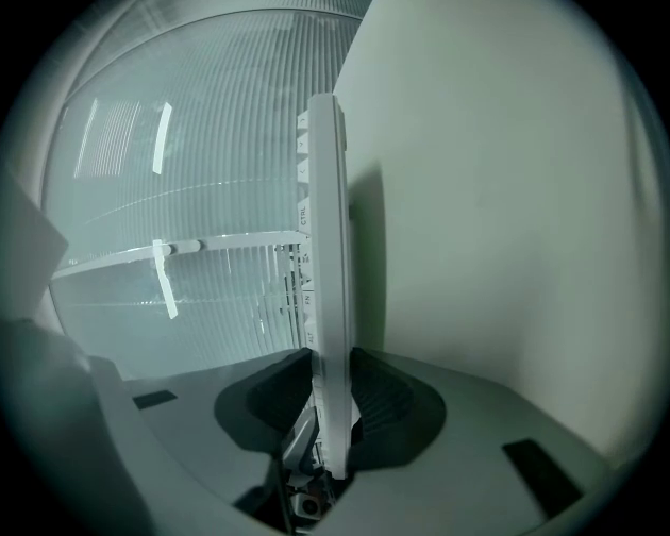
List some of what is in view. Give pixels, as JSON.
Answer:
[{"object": "keyboard", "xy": [329, 261]}]

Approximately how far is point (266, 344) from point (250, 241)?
0.306 m

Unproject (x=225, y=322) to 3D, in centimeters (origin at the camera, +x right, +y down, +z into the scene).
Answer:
(-31.6, 15.9, 40.2)

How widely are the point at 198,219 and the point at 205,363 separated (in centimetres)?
45.9

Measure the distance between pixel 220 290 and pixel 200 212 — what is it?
8.31 inches

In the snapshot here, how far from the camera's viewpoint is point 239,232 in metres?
0.358

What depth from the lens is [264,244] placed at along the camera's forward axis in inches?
14.65

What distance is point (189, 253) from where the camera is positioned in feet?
1.108

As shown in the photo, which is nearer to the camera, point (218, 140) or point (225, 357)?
point (218, 140)

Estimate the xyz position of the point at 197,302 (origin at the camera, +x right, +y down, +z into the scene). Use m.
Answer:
(-0.389, 0.098, 0.369)

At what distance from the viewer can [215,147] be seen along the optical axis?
287 mm

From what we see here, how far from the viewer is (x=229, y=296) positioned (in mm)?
389

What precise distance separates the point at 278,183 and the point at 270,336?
42.3 centimetres

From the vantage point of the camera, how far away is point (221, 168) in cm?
30.9

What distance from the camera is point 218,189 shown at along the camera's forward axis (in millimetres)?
321

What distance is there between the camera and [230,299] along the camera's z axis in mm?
392
